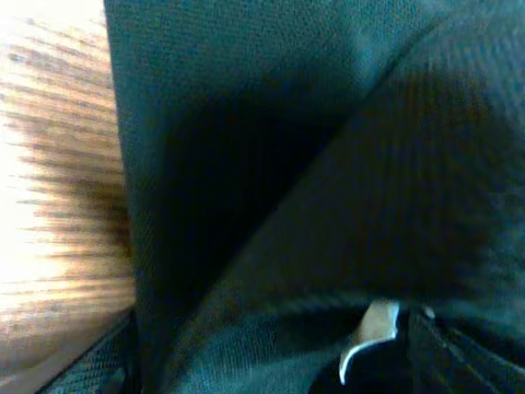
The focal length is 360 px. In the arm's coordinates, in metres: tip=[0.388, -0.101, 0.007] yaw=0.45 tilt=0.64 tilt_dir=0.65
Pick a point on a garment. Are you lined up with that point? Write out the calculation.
Garment: pixel (237, 206)
Where the gripper would land if it went straight down: (275, 323)
Error right in the image ~ -0.003 m
Error up in the image ~ 0.029 m
Image right, in the arm's axes = (cos(yaw), sin(yaw)) = (cos(0.45), sin(0.45)) = (0.900, 0.435)
Image up, in the arm's axes = (-sin(yaw), cos(yaw)) = (-0.435, 0.900)
Move = error right * image right + error up * image up = -0.003 * (0.900, 0.435) + 0.029 * (-0.435, 0.900) = (-0.015, 0.025) m
New position = tip + move = (0.388, -0.101) + (-0.015, 0.025) = (0.373, -0.076) m
Distance to move = sqrt((-0.015)**2 + 0.025**2) = 0.029 m
Lined up (within 0.02 m)? 0.029 >= 0.02, so no
